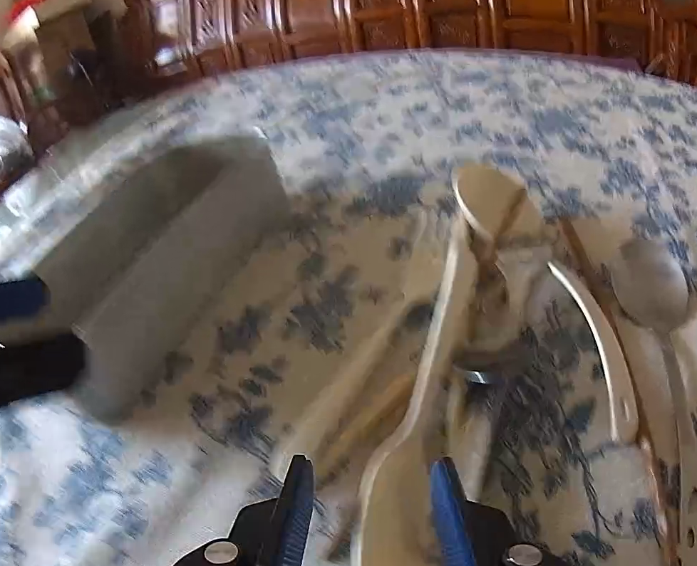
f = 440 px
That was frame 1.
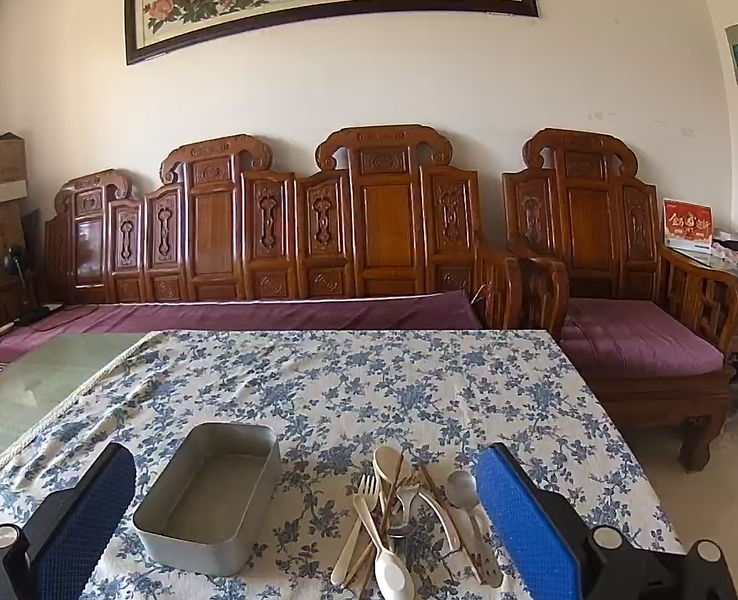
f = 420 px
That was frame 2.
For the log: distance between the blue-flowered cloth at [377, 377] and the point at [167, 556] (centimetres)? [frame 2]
48.7 cm

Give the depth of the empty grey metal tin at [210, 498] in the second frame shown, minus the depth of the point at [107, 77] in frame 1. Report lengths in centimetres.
-121.0 cm

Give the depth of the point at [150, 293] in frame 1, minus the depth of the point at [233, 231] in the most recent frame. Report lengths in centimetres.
-142.8 cm

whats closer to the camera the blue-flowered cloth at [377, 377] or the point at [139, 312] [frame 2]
the blue-flowered cloth at [377, 377]

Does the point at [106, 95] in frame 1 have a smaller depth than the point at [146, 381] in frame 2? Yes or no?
no

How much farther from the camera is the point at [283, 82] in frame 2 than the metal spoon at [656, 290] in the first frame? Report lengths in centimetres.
136.1 cm

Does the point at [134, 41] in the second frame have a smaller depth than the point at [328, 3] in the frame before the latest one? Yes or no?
no

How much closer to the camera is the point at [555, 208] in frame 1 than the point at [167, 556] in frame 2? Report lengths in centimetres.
8.0 cm

